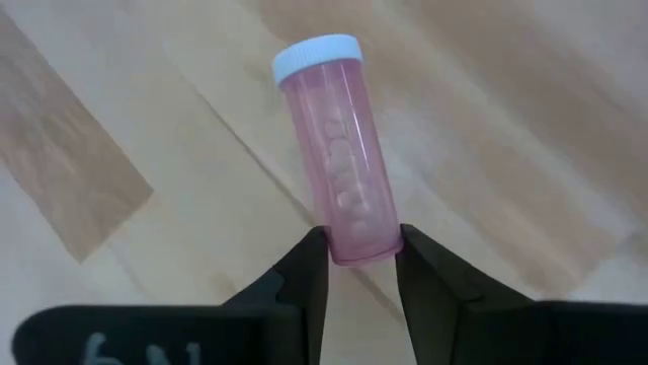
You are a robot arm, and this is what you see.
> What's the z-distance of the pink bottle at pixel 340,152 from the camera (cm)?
9.5
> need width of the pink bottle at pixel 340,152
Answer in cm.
2.3
